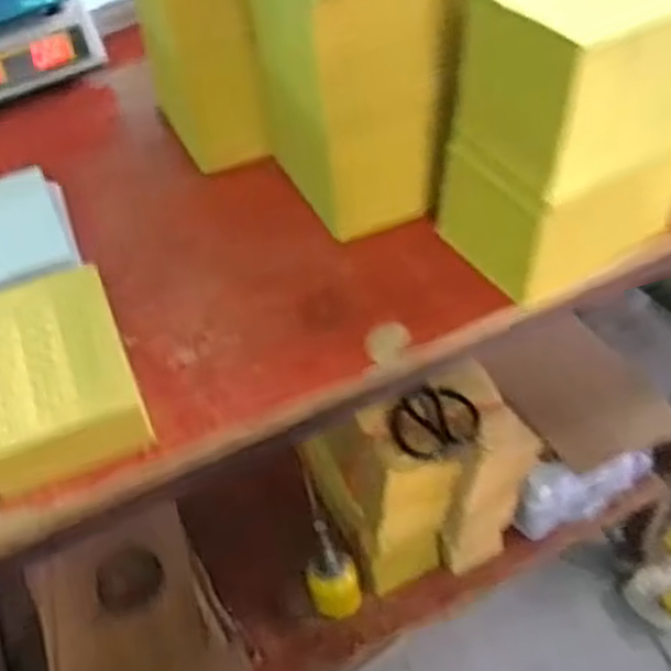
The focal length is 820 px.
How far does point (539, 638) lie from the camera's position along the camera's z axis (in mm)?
1363

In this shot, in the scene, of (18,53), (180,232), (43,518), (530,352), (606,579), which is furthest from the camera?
(606,579)

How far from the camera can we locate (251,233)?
76.2cm

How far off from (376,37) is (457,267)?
207 millimetres

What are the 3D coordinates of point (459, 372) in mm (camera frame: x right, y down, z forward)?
(150, 43, 1022)

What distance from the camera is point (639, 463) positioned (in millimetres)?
1128

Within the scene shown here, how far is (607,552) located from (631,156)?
0.95 meters

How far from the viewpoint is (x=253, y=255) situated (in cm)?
74.1

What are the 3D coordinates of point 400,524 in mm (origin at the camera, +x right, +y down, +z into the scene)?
(75, 221, 993)

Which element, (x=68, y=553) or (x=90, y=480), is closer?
(x=90, y=480)

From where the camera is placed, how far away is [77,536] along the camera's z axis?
95.8 centimetres

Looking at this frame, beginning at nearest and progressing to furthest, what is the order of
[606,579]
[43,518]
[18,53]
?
[43,518] → [18,53] → [606,579]

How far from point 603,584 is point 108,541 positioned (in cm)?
84.6

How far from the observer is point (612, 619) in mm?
1383

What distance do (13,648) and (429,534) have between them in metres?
0.54

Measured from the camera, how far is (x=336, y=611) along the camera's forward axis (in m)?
1.01

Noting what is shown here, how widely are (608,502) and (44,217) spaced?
80.8 cm

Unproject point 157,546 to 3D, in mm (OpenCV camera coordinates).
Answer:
(-209, 243, 956)

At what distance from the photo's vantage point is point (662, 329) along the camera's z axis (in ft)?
6.02

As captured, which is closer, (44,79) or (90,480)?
(90,480)

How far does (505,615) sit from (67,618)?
732 millimetres

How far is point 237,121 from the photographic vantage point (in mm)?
805

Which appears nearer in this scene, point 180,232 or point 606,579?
point 180,232
